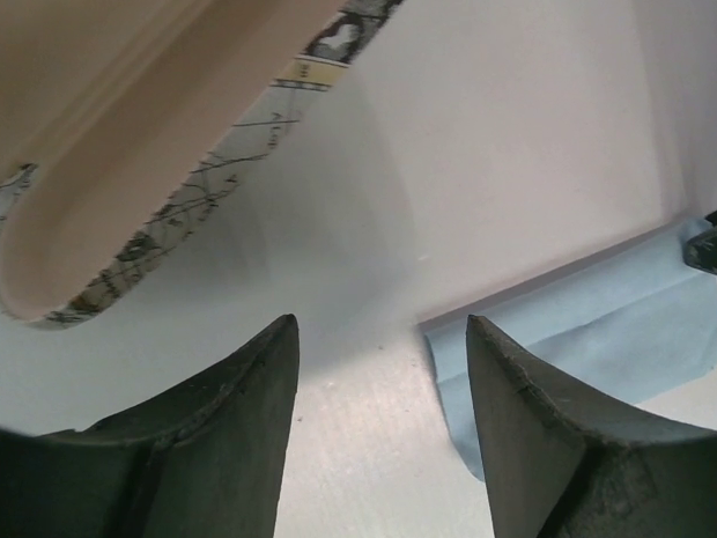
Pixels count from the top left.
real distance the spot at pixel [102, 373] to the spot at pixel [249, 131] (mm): 97
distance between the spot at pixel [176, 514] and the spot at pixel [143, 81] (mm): 123
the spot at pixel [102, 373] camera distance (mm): 160
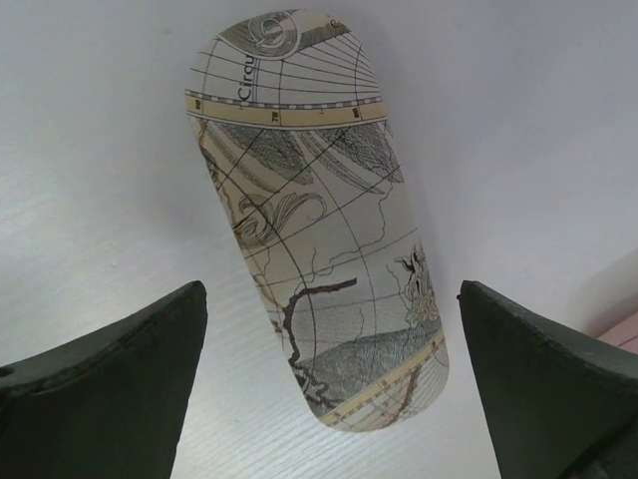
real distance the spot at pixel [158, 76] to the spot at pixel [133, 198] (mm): 43
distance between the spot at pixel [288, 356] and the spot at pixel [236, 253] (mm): 45
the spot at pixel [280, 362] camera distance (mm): 188
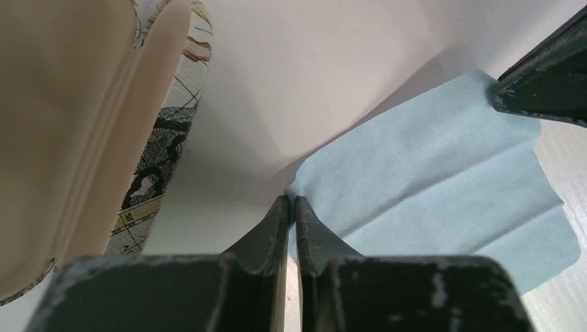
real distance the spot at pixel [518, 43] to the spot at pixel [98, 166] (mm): 209
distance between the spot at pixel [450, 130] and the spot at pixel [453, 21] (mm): 52
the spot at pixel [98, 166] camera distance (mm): 137
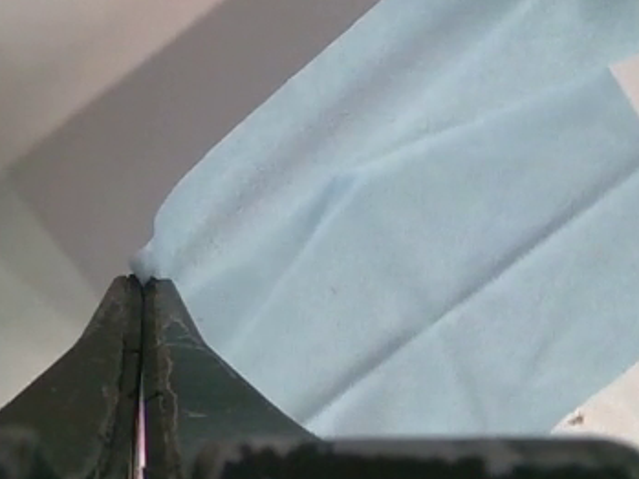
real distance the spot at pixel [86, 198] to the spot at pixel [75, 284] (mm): 20
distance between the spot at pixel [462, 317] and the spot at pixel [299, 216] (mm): 49
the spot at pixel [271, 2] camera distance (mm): 182
